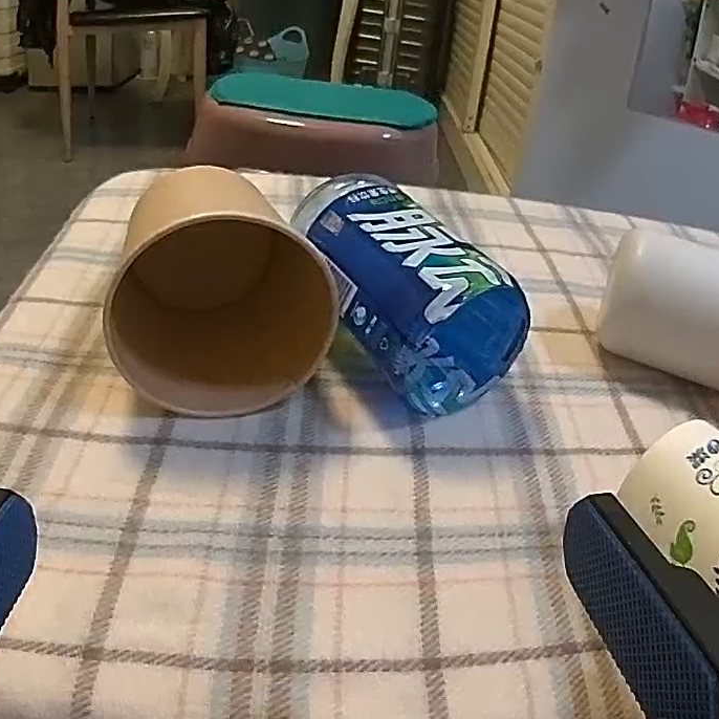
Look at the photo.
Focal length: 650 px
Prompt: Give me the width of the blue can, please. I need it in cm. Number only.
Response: 5.9

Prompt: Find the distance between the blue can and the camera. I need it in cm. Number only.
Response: 23.0

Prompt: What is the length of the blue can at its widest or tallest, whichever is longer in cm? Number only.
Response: 11.6

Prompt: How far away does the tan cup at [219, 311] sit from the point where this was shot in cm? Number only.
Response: 31.1

